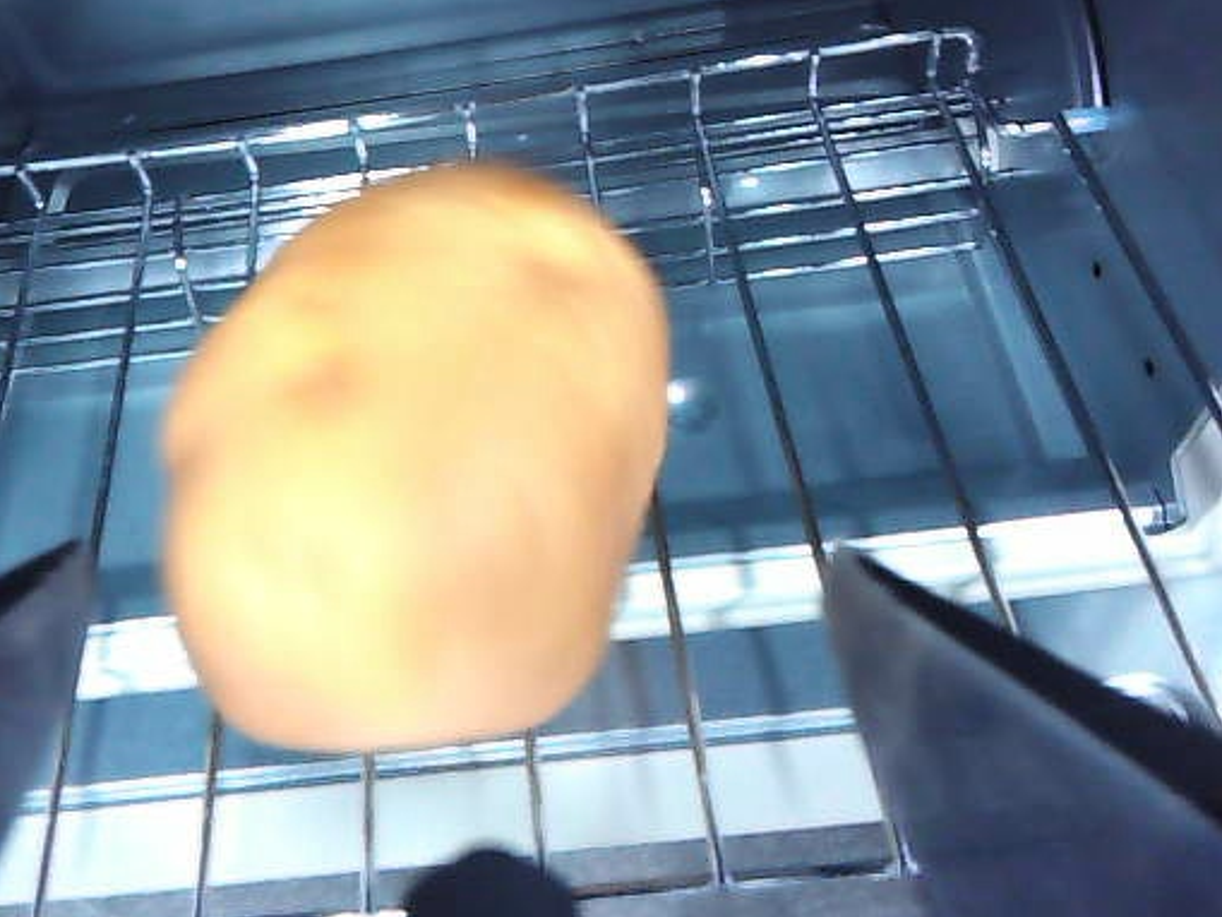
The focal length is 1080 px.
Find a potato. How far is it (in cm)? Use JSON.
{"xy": [416, 433], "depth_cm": 12.2}
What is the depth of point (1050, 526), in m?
0.20
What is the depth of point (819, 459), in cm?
22.6
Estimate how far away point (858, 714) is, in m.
0.12
